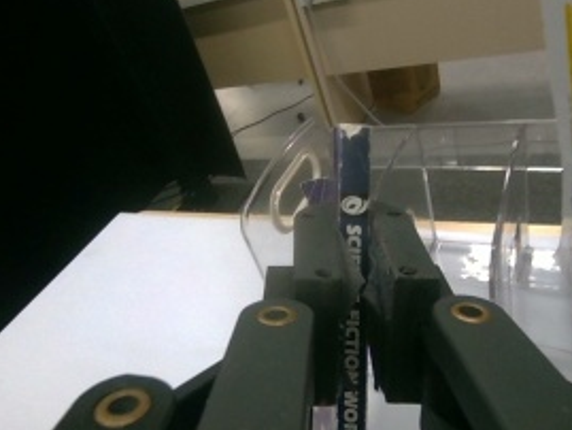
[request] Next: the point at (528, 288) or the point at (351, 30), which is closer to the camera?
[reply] point at (528, 288)
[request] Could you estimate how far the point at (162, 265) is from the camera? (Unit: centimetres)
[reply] 54.7
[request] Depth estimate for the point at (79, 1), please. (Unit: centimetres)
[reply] 140.0
